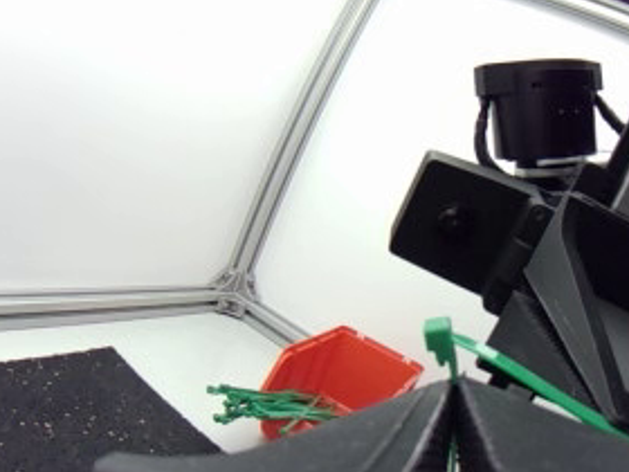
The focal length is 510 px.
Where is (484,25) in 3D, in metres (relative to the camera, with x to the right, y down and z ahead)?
(0.281, -0.376, 0.811)

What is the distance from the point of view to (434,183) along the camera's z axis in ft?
0.631

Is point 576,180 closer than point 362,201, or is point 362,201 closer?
point 576,180

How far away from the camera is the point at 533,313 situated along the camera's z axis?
14.8 centimetres

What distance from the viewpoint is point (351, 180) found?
0.918m

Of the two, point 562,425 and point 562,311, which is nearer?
point 562,425

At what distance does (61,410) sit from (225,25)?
0.575m

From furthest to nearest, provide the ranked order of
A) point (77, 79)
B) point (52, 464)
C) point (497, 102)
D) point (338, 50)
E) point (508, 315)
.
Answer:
point (338, 50) > point (77, 79) > point (52, 464) > point (497, 102) > point (508, 315)

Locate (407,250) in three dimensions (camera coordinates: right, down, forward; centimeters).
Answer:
(3.7, 0.6, 20.1)

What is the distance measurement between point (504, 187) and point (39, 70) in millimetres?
574

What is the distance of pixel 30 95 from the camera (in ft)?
1.777

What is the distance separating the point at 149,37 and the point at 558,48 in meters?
0.643

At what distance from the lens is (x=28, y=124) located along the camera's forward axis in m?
0.557

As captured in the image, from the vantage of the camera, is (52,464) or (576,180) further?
(52,464)

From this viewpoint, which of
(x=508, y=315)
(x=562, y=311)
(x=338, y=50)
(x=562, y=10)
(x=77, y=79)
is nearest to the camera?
(x=562, y=311)

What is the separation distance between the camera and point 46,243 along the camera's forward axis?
25.62 inches

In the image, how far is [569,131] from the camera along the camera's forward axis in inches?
8.67

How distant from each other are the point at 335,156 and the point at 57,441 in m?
0.681

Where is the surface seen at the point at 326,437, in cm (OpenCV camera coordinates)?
(0.1, 2.6, 6.3)

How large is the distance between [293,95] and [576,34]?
1.719 ft

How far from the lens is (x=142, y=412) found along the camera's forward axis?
21.51 inches

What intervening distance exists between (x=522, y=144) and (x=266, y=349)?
28.90 inches

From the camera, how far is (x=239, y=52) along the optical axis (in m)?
0.790
